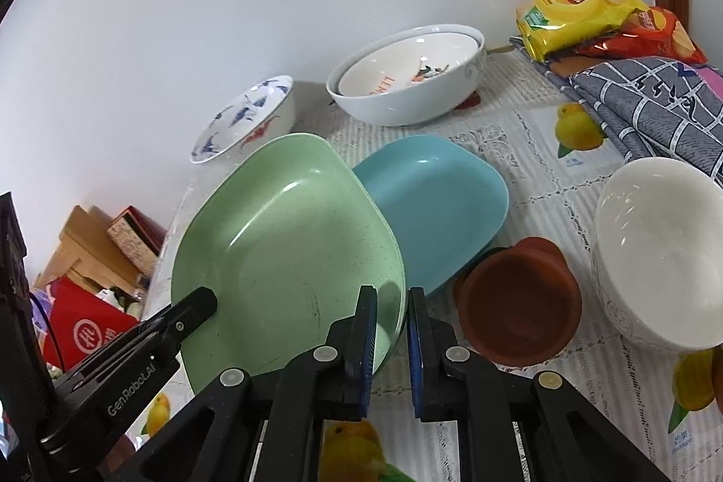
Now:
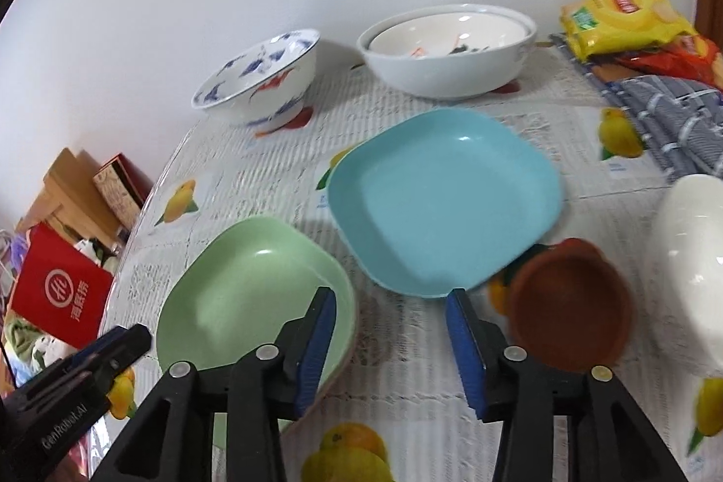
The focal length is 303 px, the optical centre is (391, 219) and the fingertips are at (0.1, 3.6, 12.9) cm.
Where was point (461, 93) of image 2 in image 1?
[425, 117]
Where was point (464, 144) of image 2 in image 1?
[423, 167]
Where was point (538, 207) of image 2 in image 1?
[491, 215]
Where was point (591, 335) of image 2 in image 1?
[543, 326]
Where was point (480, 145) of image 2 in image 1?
[437, 166]
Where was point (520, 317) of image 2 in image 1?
[471, 316]
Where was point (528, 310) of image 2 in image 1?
[479, 309]
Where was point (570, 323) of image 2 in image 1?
[523, 316]
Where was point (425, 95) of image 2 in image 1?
[393, 125]
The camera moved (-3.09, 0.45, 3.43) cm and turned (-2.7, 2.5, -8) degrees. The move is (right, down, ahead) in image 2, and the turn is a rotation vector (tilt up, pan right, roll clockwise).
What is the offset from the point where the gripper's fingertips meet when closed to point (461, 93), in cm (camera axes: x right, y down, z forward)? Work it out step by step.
Match in image 1: (425, 117)
Lens distortion: too large to triangulate
Estimated depth ~ 26.1 cm
Right of the camera ~ 6.6 cm
Down from the camera ~ -11.8 cm
Offset = (right, down, depth) - fingertips = (6.6, -11.8, 26.1) - (0.1, 3.6, 12.9) = (6.5, -15.4, 13.2) cm
Is that point where the fingertips would close? no
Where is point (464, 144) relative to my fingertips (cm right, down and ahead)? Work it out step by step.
Match in image 1: (423, 167)
Lens distortion: small
Without the rotation = (423, 167) rotated by (2.7, -2.5, 8) degrees = (418, 157)
Disparity in x = 418 - 464 = -46 px
Pixels from centre = 418 - 391 = 27 px
Depth = (focal length * move right - pixels from centre * move ahead) / disparity = (303 * (-3.09) - 27 * 3.43) / (-46) = (-936.27 - 92.61) / (-46) = -1028.88 / (-46) = 22.4 cm
Right of the camera ~ 5.6 cm
Down from the camera ~ -5.8 cm
Offset = (right, down, depth) - fingertips = (5.6, -5.8, 22.4) - (0.1, 3.6, 12.9) = (5.5, -9.4, 9.5) cm
Is that point where the fingertips would close? no
